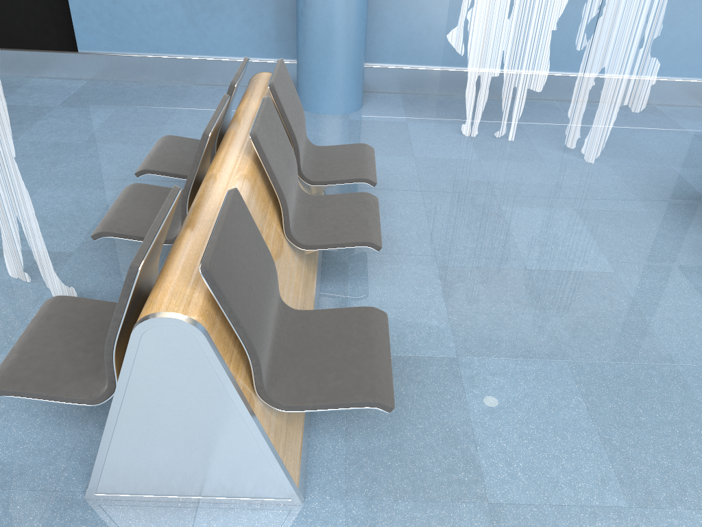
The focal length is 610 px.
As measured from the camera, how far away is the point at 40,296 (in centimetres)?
294

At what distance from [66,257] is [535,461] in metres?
2.52

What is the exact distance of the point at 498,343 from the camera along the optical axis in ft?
9.18

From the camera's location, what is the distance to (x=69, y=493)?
6.73 ft

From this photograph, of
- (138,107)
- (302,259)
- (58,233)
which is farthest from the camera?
(138,107)

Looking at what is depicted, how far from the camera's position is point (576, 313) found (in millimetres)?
3016

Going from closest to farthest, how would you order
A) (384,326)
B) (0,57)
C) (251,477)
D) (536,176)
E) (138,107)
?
(251,477)
(384,326)
(536,176)
(138,107)
(0,57)

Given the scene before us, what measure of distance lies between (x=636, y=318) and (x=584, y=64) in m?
2.19

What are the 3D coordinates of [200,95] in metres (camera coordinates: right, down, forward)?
(-1.37, -1.53, 5.52)

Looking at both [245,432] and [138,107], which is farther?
[138,107]

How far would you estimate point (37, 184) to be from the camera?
3911mm

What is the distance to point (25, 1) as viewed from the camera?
18.8 ft

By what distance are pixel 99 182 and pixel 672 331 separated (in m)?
3.47

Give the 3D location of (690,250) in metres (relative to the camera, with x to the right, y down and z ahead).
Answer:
(2.00, -0.07, 3.58)

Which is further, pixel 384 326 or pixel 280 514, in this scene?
pixel 384 326

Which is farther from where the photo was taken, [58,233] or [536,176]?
[536,176]

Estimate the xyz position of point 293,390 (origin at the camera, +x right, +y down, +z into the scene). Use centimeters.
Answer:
(-19, 41, 196)

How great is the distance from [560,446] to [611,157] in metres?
3.10

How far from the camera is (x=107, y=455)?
75.5 inches

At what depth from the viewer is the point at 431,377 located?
8.51 feet

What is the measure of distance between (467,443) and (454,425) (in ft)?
0.31

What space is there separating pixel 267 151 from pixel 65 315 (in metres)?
1.00

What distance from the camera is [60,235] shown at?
342cm
